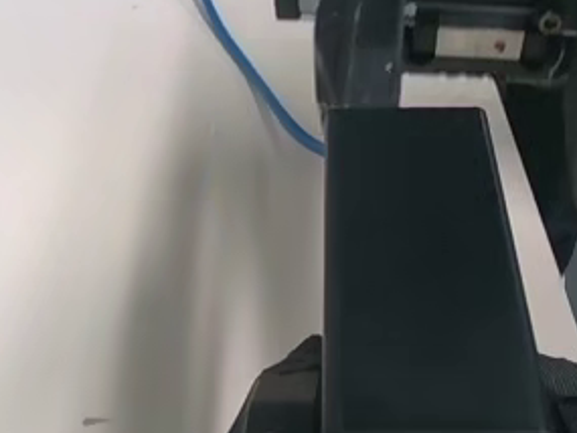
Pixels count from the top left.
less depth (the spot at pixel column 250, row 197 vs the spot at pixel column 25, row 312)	the spot at pixel column 25, row 312
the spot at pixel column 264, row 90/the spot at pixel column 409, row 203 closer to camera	the spot at pixel column 409, row 203
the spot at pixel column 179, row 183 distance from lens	0.30m
